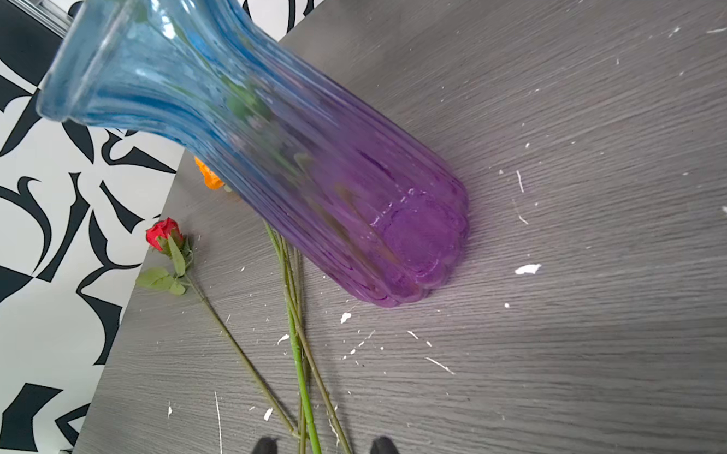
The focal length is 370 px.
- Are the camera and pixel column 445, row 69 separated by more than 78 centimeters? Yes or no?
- no
